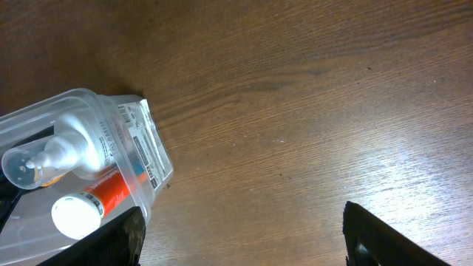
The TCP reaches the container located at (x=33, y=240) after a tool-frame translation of 30.9 cm left, 23.2 cm down and 18.9 cm forward.
